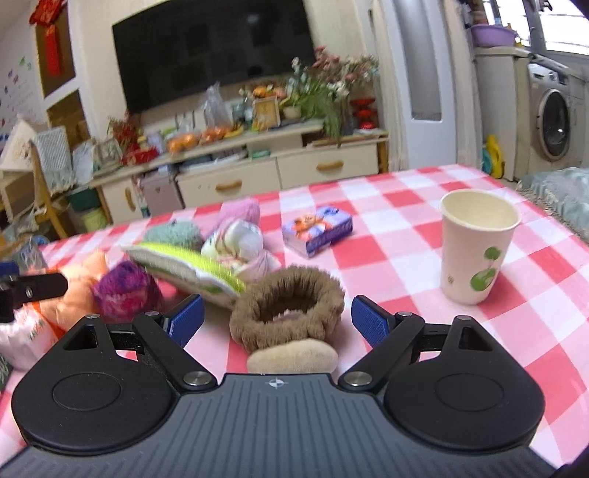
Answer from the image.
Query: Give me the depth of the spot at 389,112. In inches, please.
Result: 47.9
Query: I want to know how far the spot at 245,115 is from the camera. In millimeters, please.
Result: 1375
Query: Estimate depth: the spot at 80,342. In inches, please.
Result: 2.5
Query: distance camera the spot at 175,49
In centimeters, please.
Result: 120.1
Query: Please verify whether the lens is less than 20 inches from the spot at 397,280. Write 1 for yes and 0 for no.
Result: 1
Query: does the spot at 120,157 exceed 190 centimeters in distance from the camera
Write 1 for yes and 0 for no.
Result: 0
